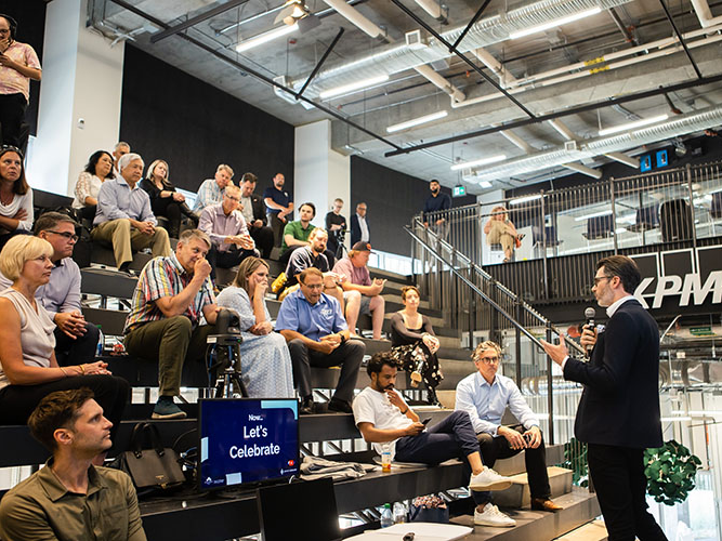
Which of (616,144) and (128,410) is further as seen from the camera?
(616,144)

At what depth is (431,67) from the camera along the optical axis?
11787mm

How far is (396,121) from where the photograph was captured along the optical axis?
43.4 ft

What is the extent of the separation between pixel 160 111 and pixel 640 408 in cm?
1028

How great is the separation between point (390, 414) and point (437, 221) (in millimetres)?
7111

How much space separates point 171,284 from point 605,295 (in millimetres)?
2350

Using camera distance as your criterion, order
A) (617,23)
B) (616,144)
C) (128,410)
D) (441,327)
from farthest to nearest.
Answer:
(616,144), (617,23), (441,327), (128,410)

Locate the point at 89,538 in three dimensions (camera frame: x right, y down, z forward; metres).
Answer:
(-0.88, 0.87, 2.22)

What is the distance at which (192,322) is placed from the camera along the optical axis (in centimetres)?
402

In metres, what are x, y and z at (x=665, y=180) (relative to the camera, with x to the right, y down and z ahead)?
(5.46, -1.62, 11.89)

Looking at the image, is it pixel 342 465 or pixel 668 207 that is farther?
pixel 668 207

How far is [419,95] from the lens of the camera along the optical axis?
1310cm

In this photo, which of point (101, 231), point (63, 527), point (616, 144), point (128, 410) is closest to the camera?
point (63, 527)

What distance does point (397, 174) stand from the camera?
16.1m

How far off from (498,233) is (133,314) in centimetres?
782

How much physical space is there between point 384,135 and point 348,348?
8857 mm

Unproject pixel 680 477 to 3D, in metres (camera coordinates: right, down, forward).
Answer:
(3.10, 2.01, 6.42)

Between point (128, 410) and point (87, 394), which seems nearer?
point (87, 394)

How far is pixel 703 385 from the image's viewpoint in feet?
39.4

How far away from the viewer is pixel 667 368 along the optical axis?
10.8 m

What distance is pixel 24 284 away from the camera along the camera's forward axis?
295cm

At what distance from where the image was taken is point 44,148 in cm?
991

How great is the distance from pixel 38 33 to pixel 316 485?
9.46m
